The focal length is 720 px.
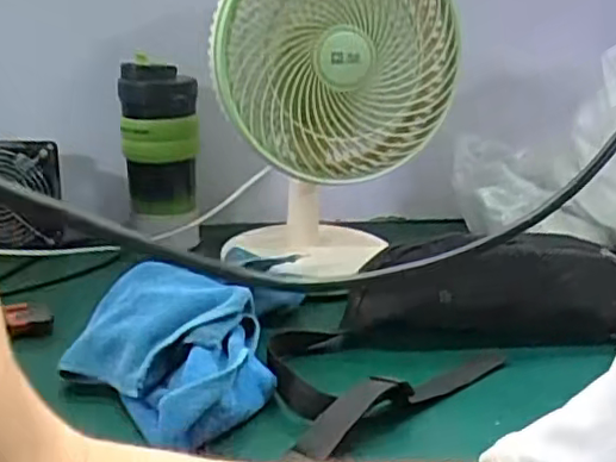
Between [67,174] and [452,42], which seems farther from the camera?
[67,174]

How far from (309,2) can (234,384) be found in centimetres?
37.4

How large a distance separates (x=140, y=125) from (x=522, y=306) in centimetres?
46.6

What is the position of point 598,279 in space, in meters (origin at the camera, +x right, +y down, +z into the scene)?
(0.260, 0.043, 0.637)

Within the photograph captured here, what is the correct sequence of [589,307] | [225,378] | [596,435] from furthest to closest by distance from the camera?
1. [589,307]
2. [225,378]
3. [596,435]

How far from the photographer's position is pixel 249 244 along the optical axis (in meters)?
0.781

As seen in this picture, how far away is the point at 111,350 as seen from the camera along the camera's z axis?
532mm

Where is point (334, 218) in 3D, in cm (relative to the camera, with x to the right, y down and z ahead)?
(3.4, -1.6, 93.4)

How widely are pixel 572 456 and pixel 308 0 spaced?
54.4cm

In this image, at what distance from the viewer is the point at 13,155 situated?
83.9 cm

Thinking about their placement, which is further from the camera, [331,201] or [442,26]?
[331,201]

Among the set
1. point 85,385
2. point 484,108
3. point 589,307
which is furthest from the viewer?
point 484,108

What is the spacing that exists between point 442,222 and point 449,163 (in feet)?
0.337

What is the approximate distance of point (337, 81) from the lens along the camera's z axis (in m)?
0.658

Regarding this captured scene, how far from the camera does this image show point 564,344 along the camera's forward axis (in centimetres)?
61.8

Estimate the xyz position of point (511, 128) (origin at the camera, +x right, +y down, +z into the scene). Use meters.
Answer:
(0.268, -0.136, 0.942)

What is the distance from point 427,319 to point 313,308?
0.418 feet

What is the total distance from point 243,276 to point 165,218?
0.698ft

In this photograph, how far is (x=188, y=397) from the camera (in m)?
0.460

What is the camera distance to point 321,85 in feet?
2.095

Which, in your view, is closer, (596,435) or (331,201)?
(596,435)

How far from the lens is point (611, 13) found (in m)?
0.980

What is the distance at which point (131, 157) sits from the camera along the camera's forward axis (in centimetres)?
84.0
